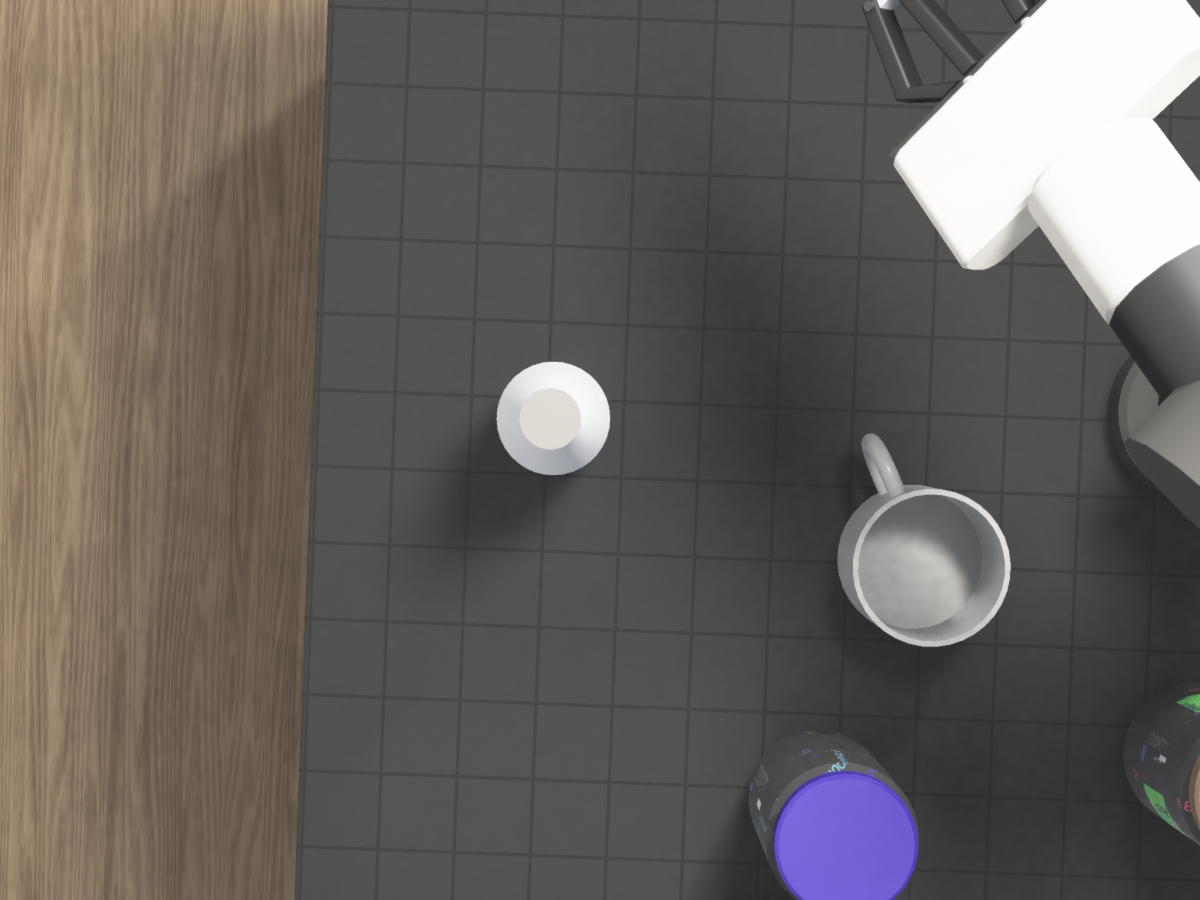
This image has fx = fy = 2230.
the depth at the jar at (832, 819)?
Approx. 117 centimeters

Give your best guess for how wide the bottle at (553, 418) is.
Approx. 6 centimeters

camera to the bottle at (553, 418) distance pls
Approx. 109 centimeters

Distance of the bottle at (553, 418) relative to the mug at (921, 558)?
Approx. 32 centimeters

